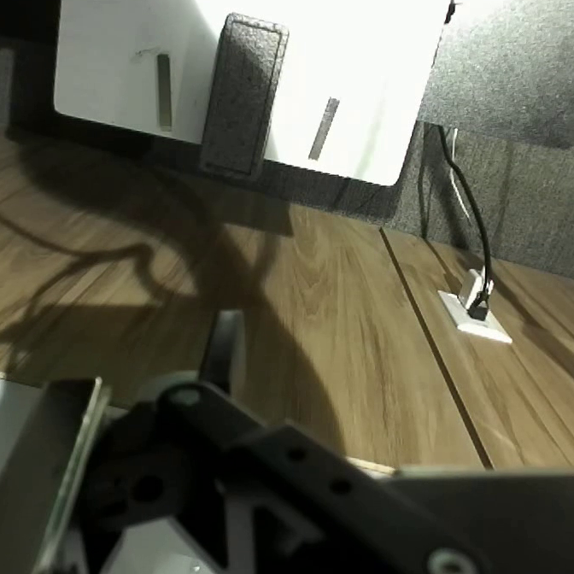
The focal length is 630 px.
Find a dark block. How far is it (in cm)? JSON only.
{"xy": [245, 96], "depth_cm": 48.0}
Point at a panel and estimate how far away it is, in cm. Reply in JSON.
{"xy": [349, 336], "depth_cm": 75.2}
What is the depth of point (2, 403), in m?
0.473
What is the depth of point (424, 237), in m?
1.298
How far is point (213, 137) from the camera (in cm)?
49.1
